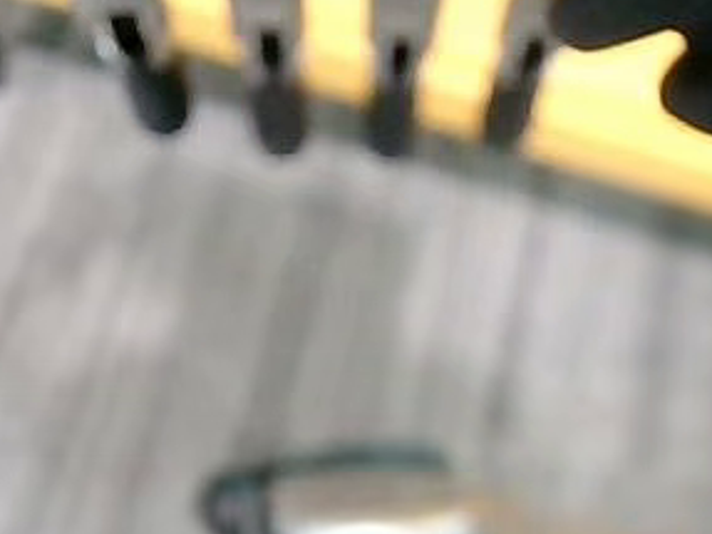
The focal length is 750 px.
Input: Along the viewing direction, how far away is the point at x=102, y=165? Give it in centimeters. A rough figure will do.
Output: approximately 58 centimetres
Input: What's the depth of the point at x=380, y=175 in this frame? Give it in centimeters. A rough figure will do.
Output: approximately 61 centimetres
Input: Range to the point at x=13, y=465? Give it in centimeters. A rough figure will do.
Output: approximately 52 centimetres
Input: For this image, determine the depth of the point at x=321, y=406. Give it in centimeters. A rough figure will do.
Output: approximately 55 centimetres
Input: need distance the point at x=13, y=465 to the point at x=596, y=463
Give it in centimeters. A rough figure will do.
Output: approximately 43 centimetres
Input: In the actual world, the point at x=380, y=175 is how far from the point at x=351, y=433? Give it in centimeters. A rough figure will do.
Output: approximately 21 centimetres
